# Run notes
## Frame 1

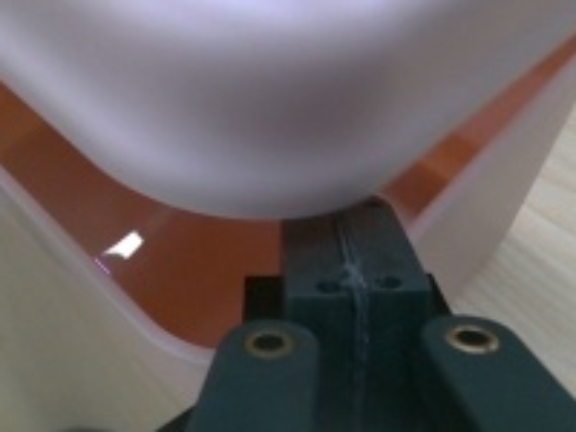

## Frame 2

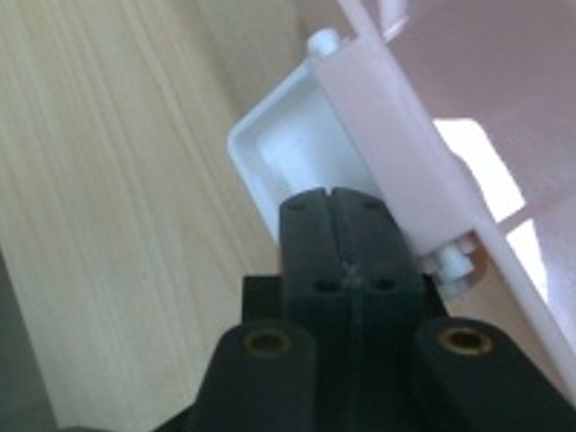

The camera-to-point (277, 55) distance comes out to 22.8 centimetres.
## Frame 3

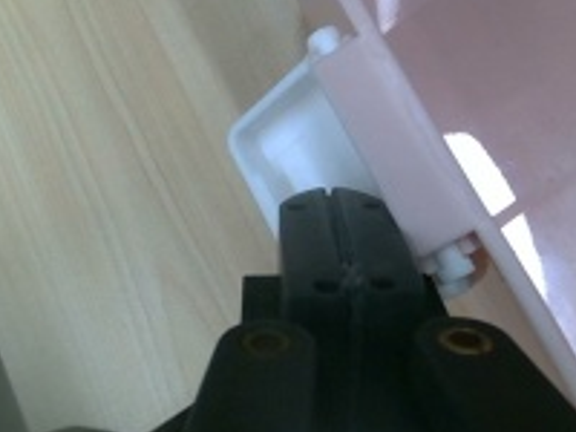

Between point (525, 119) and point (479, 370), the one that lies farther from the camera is point (525, 119).
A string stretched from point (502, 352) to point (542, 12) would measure 16.9 centimetres.
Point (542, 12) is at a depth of 20.6 centimetres.
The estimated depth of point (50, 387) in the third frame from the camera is 22.9 centimetres.
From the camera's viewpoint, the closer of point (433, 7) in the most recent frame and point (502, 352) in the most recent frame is point (502, 352) in the most recent frame.
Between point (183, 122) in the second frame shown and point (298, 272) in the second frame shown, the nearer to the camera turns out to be point (298, 272) in the second frame shown.
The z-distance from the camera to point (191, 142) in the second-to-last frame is 23.0 centimetres.
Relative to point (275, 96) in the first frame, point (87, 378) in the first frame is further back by 16.2 centimetres.
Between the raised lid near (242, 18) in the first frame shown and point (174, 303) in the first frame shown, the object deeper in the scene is point (174, 303) in the first frame shown.
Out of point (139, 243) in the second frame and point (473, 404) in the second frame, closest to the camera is point (473, 404) in the second frame.
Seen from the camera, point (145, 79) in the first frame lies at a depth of 8.1 centimetres.
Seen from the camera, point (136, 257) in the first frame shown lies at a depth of 26.5 centimetres.
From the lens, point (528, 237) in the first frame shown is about 26.4 centimetres away.
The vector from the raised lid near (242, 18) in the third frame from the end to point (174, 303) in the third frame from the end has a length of 19.3 centimetres.
